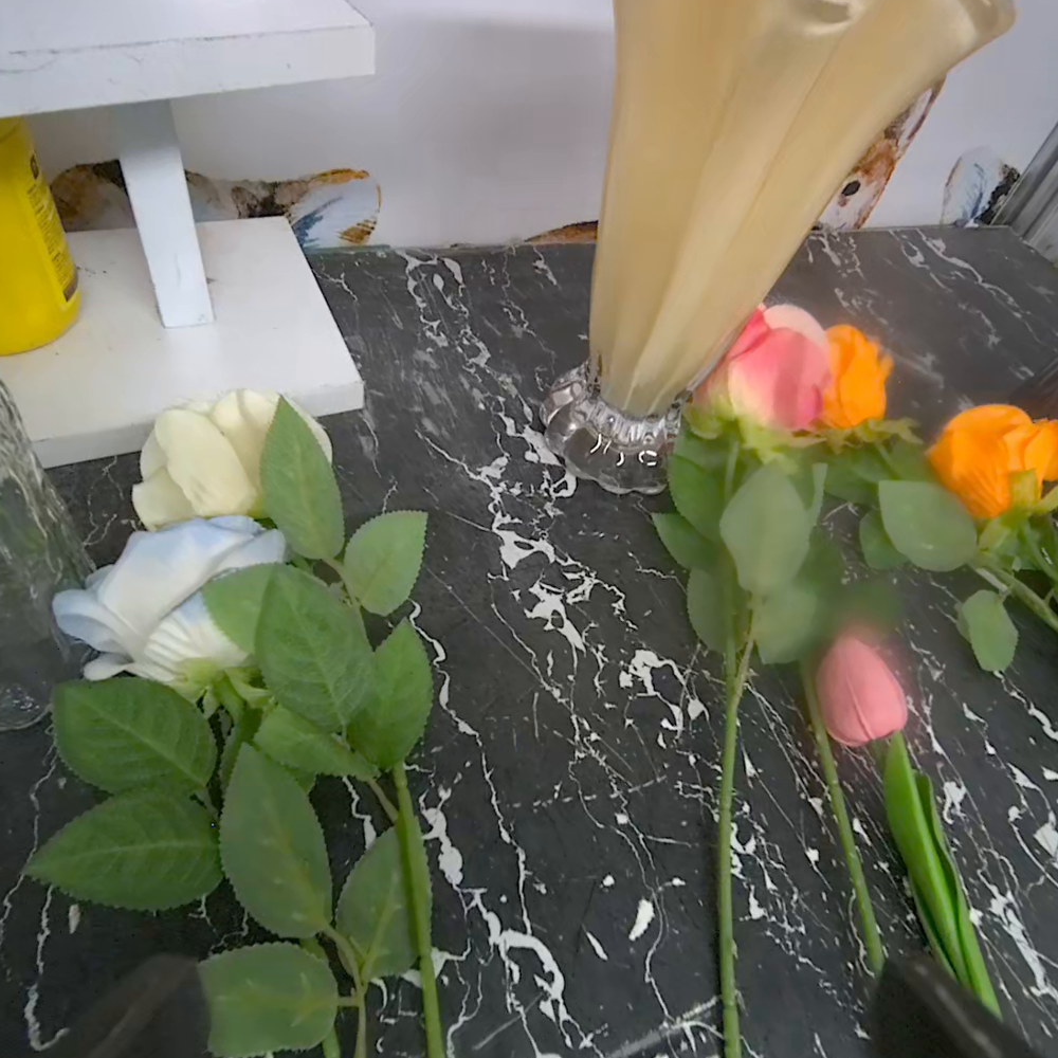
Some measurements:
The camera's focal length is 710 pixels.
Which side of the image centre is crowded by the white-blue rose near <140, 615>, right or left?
Left
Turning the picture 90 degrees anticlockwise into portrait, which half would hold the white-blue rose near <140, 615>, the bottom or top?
Bottom
